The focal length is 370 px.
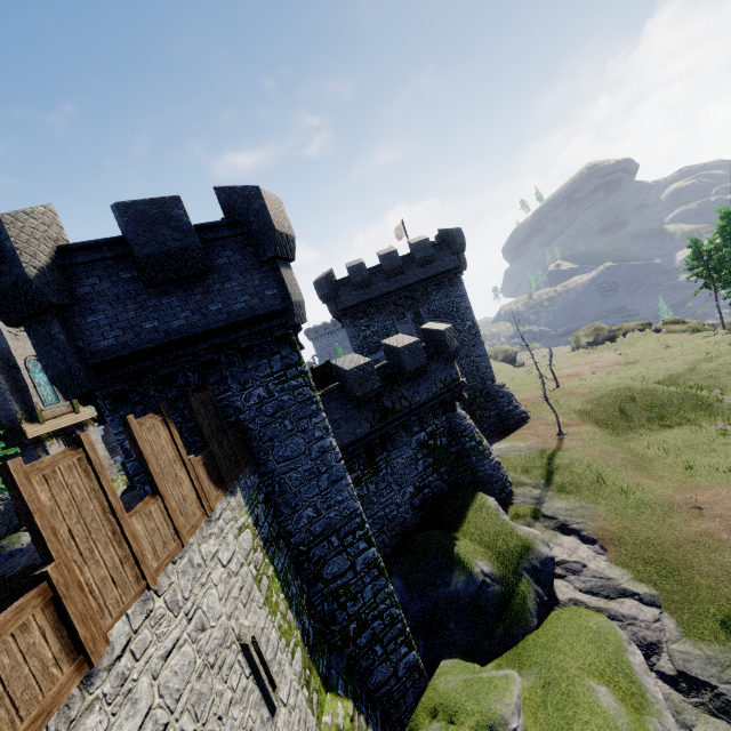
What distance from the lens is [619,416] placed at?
25500 millimetres

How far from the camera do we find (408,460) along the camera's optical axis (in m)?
18.4

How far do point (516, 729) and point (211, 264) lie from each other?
44.6 ft

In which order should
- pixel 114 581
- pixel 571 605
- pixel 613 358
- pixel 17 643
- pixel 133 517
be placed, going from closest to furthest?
1. pixel 17 643
2. pixel 114 581
3. pixel 133 517
4. pixel 571 605
5. pixel 613 358

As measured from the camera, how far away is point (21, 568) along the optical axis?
6676 mm

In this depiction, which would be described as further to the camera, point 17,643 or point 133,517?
point 133,517

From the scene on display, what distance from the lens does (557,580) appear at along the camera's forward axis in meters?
14.5

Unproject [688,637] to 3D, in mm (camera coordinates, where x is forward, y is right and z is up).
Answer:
(11289, 9966, -8414)

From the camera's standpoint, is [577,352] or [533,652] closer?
[533,652]

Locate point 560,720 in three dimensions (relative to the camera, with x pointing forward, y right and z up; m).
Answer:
(8.70, 4.64, -8.44)

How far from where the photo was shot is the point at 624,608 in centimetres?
1274

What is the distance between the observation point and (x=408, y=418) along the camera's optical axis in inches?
714

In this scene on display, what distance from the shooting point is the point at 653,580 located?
13.1 meters

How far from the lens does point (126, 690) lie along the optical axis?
156 inches

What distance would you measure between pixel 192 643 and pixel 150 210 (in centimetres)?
828

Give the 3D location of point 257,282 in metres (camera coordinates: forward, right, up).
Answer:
(9.70, -2.87, 2.20)

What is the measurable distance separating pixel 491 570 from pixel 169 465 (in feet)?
44.1

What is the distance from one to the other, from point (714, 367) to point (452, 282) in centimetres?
2277

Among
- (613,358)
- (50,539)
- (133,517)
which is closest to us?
(50,539)

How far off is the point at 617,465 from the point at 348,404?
1480cm

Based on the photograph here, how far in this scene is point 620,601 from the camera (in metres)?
13.0

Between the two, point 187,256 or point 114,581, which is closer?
point 114,581

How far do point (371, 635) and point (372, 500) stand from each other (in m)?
6.52
